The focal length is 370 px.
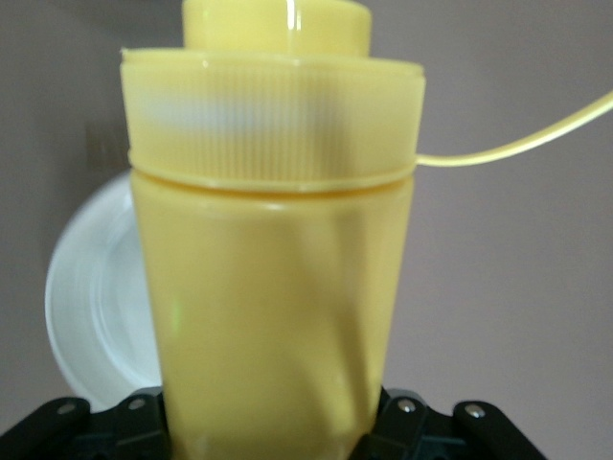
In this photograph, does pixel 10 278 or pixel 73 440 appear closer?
pixel 73 440

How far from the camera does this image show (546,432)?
0.344 meters

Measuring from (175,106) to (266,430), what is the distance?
2.96 inches

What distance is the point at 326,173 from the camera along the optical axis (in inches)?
2.93

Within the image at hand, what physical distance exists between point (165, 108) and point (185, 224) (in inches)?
0.90

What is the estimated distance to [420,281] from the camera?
0.291 meters

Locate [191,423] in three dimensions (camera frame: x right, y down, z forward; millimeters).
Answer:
(-30, 49, 94)

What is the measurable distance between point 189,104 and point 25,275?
248 millimetres

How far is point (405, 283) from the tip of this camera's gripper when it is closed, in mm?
154

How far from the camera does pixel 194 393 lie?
90 mm

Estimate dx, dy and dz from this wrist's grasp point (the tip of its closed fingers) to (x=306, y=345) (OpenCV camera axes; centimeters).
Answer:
(1.0, -3.4, -8.1)

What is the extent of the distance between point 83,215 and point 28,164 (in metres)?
0.051

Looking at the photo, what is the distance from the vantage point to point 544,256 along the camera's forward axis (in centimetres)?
30.5

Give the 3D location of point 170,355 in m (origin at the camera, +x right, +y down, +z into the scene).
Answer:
(-0.033, 0.030, 0.089)

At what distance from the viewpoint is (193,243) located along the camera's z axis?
0.251 feet

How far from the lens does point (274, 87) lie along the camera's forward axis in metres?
0.064

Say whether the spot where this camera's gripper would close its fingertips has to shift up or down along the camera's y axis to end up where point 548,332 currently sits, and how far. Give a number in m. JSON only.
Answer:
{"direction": "down", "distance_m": 0.028}

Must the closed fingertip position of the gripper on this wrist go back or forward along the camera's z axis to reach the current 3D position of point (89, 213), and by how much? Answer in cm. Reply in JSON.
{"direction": "forward", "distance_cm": 6.1}

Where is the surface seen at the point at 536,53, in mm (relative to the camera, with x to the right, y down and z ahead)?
(167, -131, 270)

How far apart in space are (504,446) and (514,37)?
278 millimetres

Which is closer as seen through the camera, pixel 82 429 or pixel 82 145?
pixel 82 429

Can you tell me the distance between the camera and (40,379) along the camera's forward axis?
0.854 ft

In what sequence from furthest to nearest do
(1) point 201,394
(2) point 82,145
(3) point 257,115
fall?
1. (2) point 82,145
2. (1) point 201,394
3. (3) point 257,115

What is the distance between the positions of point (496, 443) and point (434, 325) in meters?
0.218

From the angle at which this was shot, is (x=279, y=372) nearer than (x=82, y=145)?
Yes

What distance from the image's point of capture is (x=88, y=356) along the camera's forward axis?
0.245 m

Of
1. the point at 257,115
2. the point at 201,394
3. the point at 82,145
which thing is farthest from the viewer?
the point at 82,145
